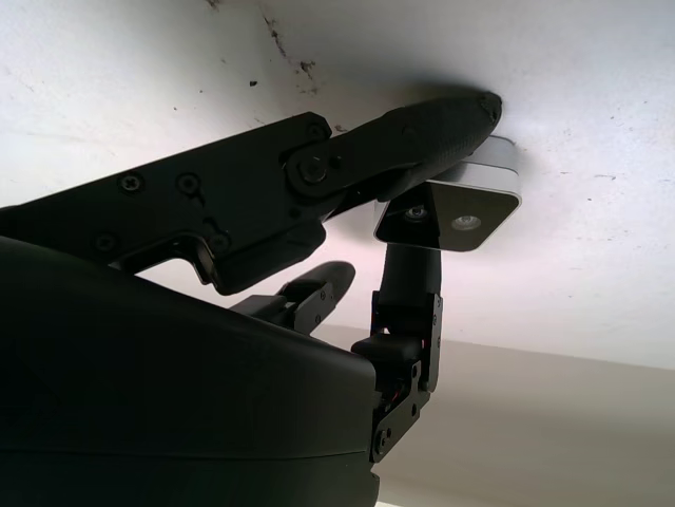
**Estimate the camera's range to the spot at pixel (242, 29). Answer in a sentence.**
Its depth is about 11.3 centimeters.

**I want to know how far the spot at pixel (624, 158) is from the camera. Tell me briefly.**
Approximately 13.3 centimeters.

**Say the depth of the spot at pixel (272, 41). Tell me briefly.**
11.6 centimeters from the camera.

**Work out how far the spot at pixel (636, 188) is from the camera's viewpoint. Answer in a sentence.**
Its depth is about 14.8 centimeters.

**Next: the spot at pixel (629, 58) or the spot at pixel (193, 211), which is closer to the camera? Answer in a sentence.**
That would be the spot at pixel (193, 211).

